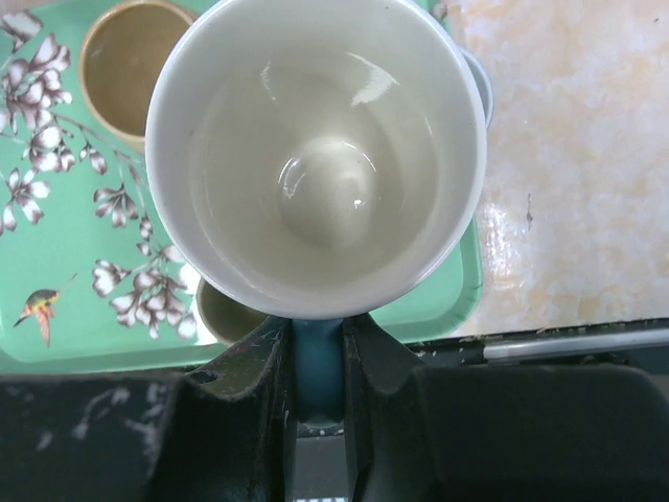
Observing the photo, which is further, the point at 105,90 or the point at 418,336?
the point at 418,336

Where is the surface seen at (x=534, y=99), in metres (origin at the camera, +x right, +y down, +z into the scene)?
(0.148, -0.114, 0.299)

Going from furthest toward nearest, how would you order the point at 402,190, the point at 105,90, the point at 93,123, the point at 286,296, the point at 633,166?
the point at 93,123, the point at 633,166, the point at 105,90, the point at 402,190, the point at 286,296

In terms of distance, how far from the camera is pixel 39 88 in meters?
0.352

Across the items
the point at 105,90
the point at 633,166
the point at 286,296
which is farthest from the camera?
the point at 633,166

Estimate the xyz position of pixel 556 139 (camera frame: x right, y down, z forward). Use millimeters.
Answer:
(164, -85, 299)

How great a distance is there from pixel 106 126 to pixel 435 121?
219 millimetres

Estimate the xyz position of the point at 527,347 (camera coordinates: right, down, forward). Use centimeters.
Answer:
(14.7, 7.1, 31.0)

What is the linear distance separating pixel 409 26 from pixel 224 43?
4.7 centimetres

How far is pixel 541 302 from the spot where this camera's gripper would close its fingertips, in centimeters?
22.7

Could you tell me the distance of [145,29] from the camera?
0.261 metres

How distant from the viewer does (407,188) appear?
0.129m

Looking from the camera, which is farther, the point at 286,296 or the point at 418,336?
the point at 418,336

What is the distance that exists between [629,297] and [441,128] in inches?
10.81

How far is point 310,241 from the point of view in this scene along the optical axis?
142 mm

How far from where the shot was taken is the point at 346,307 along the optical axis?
101 millimetres

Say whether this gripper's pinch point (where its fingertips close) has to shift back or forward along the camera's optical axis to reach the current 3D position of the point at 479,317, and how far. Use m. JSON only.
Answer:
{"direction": "forward", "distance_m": 0.166}

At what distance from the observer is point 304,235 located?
0.469 feet

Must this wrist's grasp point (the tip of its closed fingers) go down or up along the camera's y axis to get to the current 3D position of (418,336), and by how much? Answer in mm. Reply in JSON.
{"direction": "down", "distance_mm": 42}

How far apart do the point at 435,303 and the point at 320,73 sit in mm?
230

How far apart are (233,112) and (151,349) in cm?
29.5

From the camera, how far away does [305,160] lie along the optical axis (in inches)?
5.69

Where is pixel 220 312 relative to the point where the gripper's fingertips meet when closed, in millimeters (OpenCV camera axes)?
(-80, 22, 152)

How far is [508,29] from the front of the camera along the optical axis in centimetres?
29.9

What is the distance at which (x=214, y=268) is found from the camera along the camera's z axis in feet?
0.337

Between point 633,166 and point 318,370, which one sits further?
point 633,166
